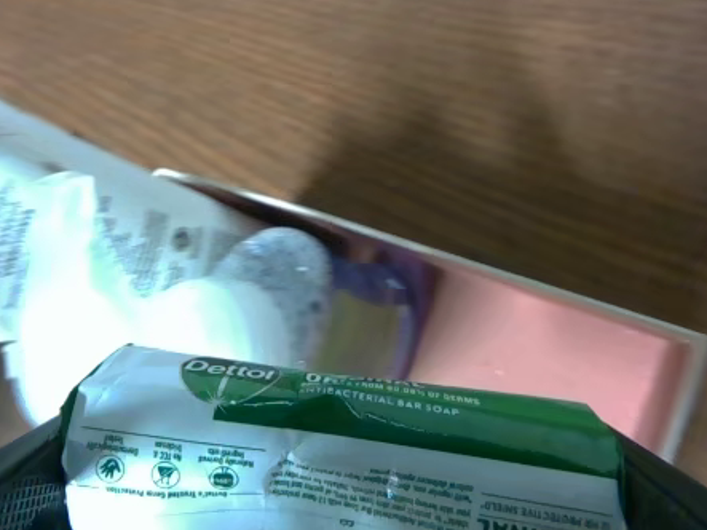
Q: vertical gripper-frame offset to the green-wrapped soap bar?
A: About 1.7 centimetres up.
Q: How far to the side of the end effector does the green-wrapped soap bar lie?
A: 0.3 centimetres to the right, more or less.
